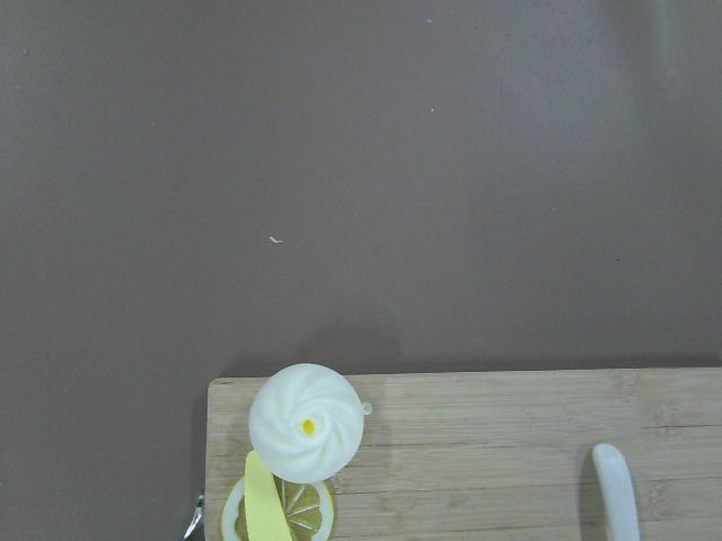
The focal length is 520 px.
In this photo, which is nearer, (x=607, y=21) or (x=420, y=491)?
(x=420, y=491)

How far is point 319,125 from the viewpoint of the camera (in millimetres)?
330

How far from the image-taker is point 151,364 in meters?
0.301

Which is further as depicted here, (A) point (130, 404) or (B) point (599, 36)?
(B) point (599, 36)

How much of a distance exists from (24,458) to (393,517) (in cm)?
20.6

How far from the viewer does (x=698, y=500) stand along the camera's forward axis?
30.9 centimetres

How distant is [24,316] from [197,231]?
10.7 cm

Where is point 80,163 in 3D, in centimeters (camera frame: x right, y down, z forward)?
(-16.7, -6.5, 31.1)

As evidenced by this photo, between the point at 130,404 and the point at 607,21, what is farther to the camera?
the point at 607,21

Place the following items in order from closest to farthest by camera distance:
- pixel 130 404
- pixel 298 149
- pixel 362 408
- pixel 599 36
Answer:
pixel 362 408
pixel 130 404
pixel 298 149
pixel 599 36

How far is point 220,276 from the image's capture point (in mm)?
312

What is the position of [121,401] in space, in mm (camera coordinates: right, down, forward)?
(-136, 73, 297)

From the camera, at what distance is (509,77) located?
34.9 cm

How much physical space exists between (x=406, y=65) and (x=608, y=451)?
0.267 metres

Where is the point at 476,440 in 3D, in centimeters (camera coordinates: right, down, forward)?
(6.6, 9.5, 29.9)

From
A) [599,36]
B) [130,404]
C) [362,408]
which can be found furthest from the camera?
[599,36]

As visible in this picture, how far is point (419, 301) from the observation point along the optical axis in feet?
1.058

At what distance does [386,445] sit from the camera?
293 millimetres

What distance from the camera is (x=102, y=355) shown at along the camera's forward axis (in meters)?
0.299

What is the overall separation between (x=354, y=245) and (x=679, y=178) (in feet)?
0.742

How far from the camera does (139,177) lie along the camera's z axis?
1.029 ft

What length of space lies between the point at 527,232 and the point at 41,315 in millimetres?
295

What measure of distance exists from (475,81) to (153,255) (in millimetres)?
232
